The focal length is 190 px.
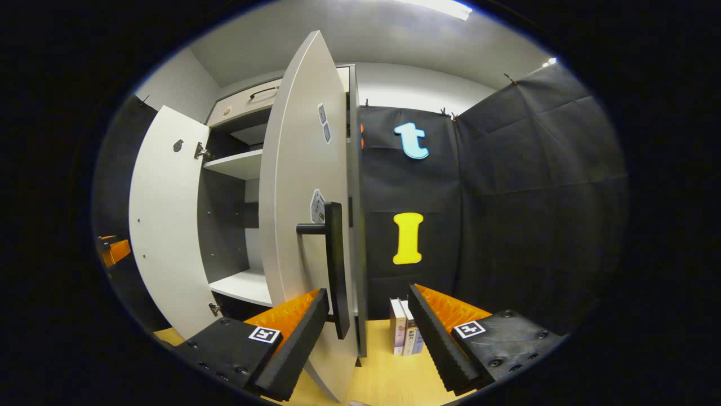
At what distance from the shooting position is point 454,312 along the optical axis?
0.276 ft

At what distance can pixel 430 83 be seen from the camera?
3.890 ft

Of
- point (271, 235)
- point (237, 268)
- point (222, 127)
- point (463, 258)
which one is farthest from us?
point (463, 258)

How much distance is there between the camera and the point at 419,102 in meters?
1.129

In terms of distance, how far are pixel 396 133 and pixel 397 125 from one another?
2.96 inches

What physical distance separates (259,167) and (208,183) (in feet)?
0.669

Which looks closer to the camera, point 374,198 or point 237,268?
point 237,268

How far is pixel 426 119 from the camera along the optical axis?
1.061 metres

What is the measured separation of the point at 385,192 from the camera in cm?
98.3

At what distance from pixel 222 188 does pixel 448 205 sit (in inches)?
45.56

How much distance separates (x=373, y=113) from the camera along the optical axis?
40.03 inches

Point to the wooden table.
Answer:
(383, 378)

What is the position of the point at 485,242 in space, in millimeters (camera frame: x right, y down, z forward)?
(679, 217, 796)

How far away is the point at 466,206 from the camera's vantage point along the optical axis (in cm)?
97.7

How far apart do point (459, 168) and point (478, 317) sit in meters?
1.187

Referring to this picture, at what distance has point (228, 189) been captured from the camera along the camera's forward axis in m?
0.549

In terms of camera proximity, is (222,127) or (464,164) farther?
(464,164)

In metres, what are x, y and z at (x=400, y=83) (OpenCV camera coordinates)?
(0.329, -1.182, 1.144)
